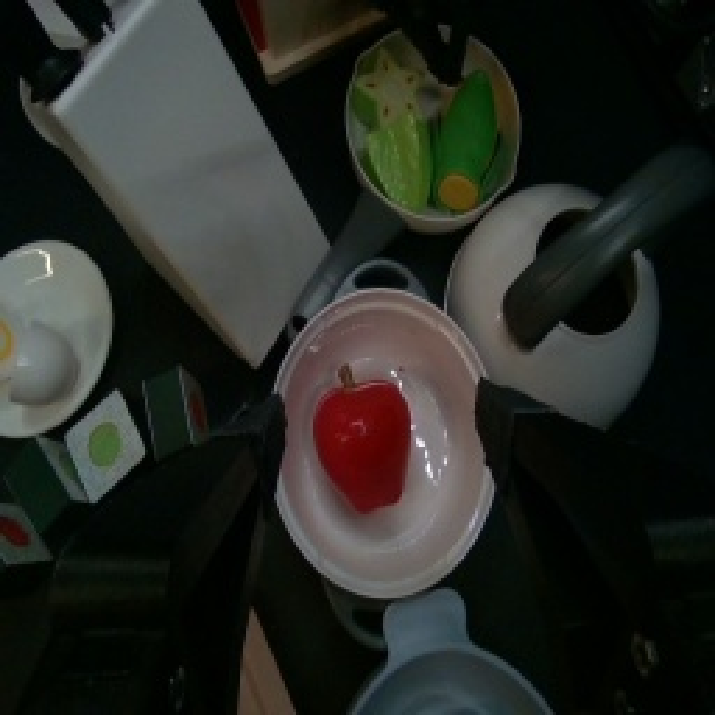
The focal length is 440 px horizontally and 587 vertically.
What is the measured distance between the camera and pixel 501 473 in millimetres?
130

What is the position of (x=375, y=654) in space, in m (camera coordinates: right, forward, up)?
(0.009, 0.248, -0.127)

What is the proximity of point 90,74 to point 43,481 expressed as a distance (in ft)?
0.525

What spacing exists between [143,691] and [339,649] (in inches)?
8.06

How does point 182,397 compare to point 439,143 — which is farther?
point 439,143

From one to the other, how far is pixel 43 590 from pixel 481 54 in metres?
0.381

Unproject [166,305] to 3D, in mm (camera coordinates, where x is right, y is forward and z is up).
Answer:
(-132, 297, 25)

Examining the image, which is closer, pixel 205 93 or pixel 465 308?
pixel 205 93

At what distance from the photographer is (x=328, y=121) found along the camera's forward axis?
0.335 metres

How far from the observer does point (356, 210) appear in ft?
0.919

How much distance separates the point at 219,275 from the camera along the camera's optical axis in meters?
0.229

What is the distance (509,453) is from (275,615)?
183mm

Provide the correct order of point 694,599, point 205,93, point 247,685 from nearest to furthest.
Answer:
point 694,599 → point 205,93 → point 247,685

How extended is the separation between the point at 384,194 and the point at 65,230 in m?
0.228

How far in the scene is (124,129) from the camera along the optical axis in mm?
182

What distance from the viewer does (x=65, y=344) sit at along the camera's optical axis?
26.7 cm

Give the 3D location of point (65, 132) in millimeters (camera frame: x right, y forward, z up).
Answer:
(-116, 171, 66)

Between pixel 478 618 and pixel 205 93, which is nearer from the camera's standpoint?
pixel 205 93

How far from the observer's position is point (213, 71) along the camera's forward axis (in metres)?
0.200

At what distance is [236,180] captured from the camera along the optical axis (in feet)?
0.728

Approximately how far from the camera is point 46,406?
268 mm

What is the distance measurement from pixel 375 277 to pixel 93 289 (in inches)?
7.39

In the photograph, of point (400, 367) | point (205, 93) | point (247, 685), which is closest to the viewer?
point (205, 93)
